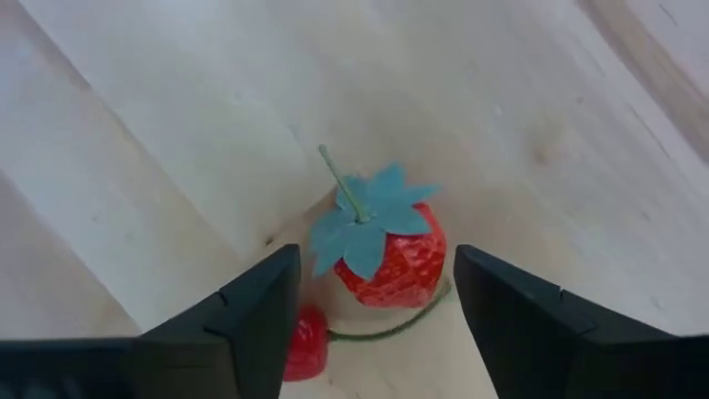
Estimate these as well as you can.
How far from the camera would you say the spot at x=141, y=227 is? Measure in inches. 5.2 inches
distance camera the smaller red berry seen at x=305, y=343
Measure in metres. 0.108 metres
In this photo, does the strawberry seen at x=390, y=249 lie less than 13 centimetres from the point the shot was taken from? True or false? True
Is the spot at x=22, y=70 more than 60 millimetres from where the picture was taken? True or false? True
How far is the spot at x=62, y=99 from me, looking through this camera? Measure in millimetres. 129 millimetres
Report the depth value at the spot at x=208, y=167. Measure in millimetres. 126 millimetres
